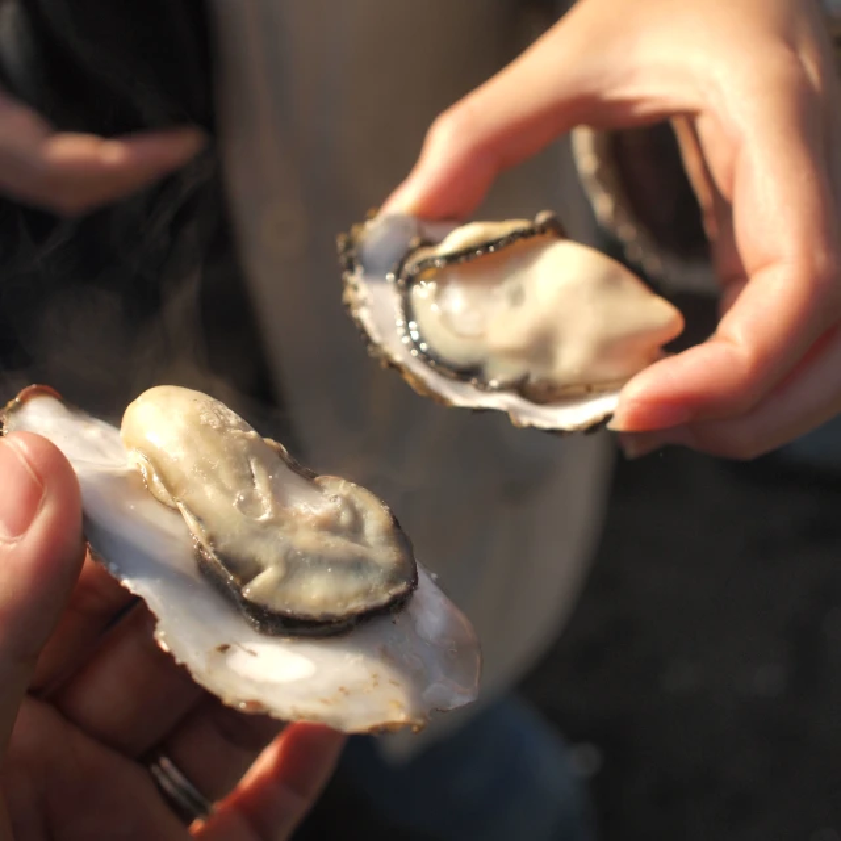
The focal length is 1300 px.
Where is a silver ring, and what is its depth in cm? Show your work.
Position in the image: (179, 790)
Edge pixels: (151, 758), (204, 819)
Size in pixels = sqrt((204 - 151)**2 + (819 - 758)**2) = 81 px
True size ~ 1.9 cm
Depth = focal length * true size / size in pixels = 1300 * 1.9 / 81 = 30.5 cm
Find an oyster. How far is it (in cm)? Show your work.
Position in the image: (502, 316)
Edge pixels: (344, 271), (657, 358)
Size in pixels = sqrt((657 - 344)**2 + (358 - 271)**2) = 325 px
True size ~ 7.3 cm
Depth = focal length * true size / size in pixels = 1300 * 7.3 / 325 = 29.2 cm
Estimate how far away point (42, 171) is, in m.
0.35
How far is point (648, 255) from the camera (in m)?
0.38
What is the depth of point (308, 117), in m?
0.37
